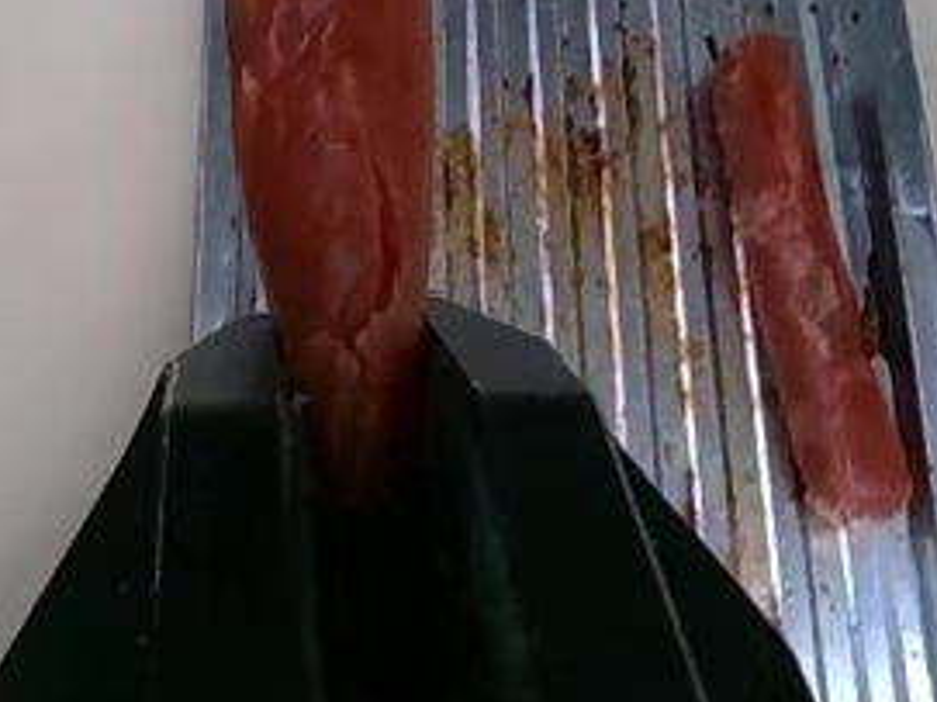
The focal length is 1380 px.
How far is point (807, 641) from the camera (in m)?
0.243
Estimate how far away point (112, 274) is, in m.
0.276
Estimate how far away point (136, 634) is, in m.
0.063
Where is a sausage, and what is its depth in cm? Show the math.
Location: (848, 461)
Opposite edges: (736, 45), (864, 519)
Apparent size = √((864 - 736)² + (519 - 45)²) = 491 px
Physical size ≈ 9.2 cm
Depth = focal length · physical size / apparent size = 1380 · 9.2 / 491 = 25.9 cm
